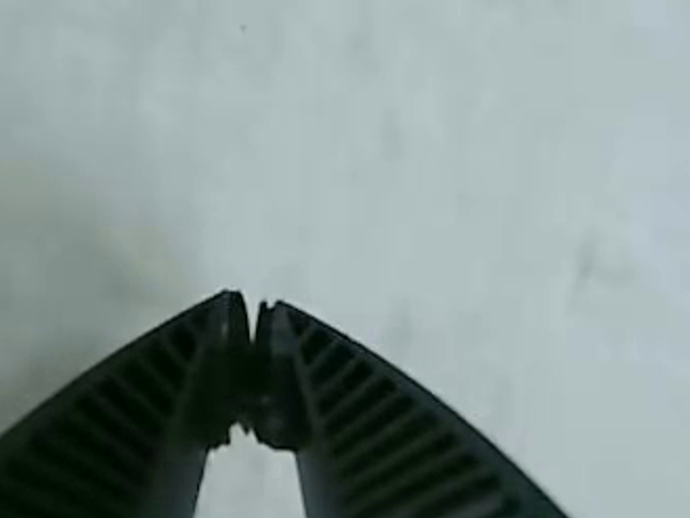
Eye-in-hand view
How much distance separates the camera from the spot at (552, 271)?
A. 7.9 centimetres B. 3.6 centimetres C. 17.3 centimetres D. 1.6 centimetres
C. 17.3 centimetres
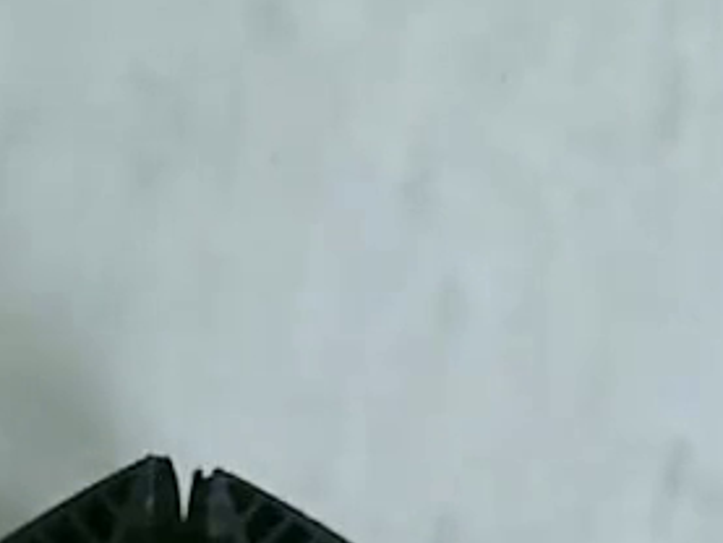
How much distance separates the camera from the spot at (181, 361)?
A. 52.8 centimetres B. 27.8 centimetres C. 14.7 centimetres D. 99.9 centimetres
C. 14.7 centimetres
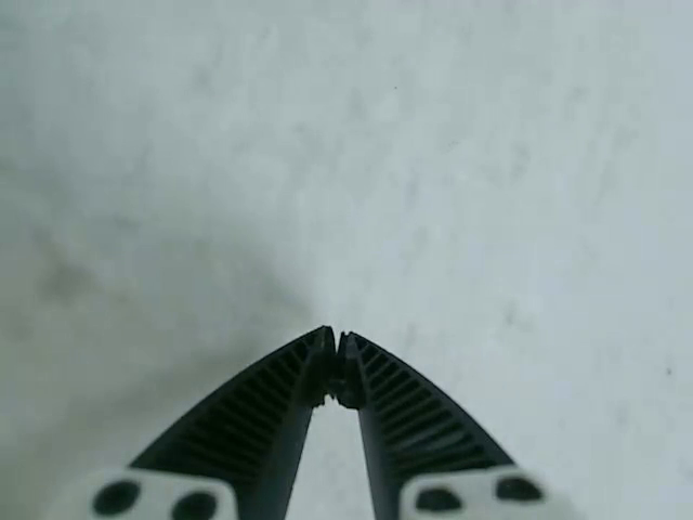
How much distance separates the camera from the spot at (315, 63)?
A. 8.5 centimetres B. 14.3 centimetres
B. 14.3 centimetres
